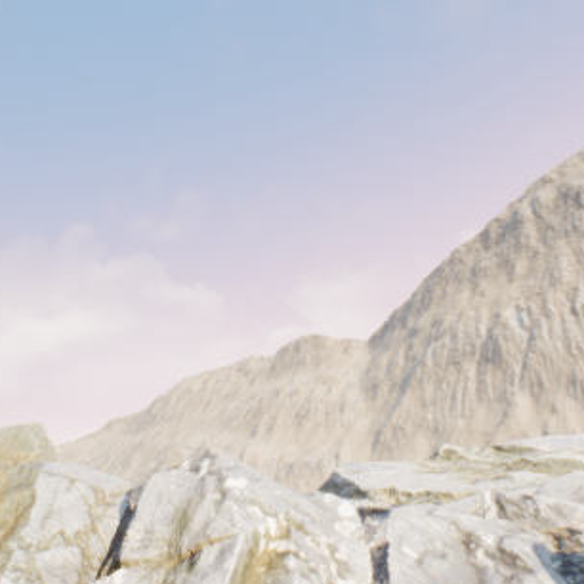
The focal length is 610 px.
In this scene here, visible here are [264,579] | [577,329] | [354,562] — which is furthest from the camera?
[577,329]

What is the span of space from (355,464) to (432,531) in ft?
43.0

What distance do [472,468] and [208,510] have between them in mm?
17832

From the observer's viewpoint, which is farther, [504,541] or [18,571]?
[504,541]

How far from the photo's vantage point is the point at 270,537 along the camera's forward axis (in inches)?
684

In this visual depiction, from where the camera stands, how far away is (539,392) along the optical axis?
70.7 metres

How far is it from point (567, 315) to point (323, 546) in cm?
6694

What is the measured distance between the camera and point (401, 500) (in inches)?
1139

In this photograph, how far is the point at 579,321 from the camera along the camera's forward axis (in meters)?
74.7

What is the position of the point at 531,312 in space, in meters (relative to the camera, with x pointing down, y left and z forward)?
(2.01, -29.71, 81.69)

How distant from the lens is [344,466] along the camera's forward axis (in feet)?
107

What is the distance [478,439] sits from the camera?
230 feet

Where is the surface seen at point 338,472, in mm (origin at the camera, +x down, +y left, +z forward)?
(8839, -2090, 32131)

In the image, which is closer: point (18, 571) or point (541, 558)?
point (18, 571)

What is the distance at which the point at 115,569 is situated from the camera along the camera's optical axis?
16.9 metres

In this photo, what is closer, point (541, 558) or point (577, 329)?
point (541, 558)

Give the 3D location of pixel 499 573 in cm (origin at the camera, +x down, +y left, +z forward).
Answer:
(766, -557, 1856)

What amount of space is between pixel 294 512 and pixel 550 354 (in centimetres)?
6213

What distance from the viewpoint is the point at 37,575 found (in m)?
16.5

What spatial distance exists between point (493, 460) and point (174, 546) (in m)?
19.6

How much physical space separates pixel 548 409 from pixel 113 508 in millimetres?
57285

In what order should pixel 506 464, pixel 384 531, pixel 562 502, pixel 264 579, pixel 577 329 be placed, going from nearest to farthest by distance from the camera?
pixel 264 579, pixel 384 531, pixel 562 502, pixel 506 464, pixel 577 329

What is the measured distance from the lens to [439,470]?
31.8 m
